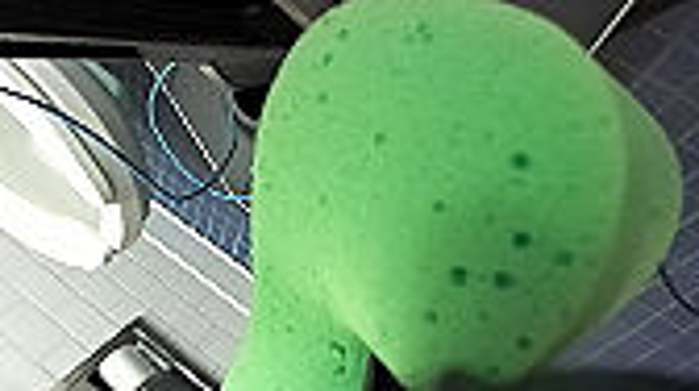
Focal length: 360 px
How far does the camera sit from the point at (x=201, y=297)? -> approx. 104.8 centimetres
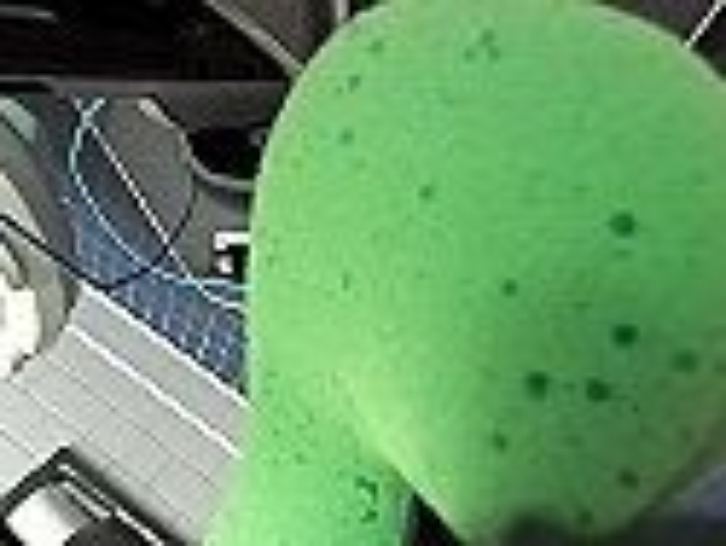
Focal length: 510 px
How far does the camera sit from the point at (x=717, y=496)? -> approx. 73.4 centimetres
